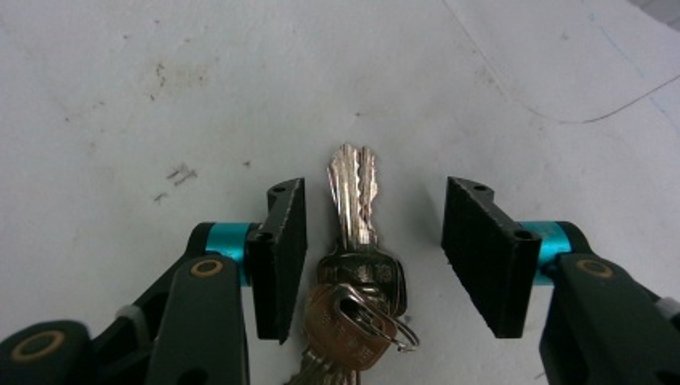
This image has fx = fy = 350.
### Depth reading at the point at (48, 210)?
~4.3 in.

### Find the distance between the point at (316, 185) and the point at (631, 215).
~3.9 in.

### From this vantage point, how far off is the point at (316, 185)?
~4.3 in.

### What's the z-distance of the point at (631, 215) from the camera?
~4.3 in.

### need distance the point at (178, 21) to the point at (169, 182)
~2.1 in.

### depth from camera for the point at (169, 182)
~4.3 in.

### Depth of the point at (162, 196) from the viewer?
~4.3 in.

